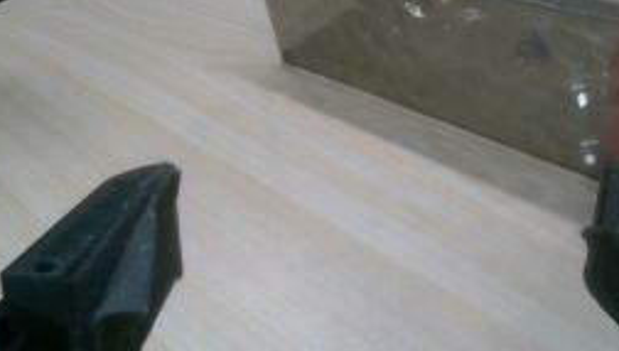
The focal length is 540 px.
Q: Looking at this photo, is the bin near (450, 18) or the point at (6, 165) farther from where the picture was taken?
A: That's the point at (6, 165).
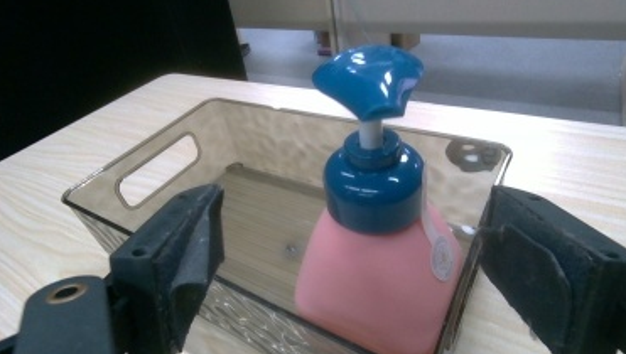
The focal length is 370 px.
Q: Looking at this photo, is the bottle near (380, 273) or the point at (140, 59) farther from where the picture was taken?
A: That's the point at (140, 59).
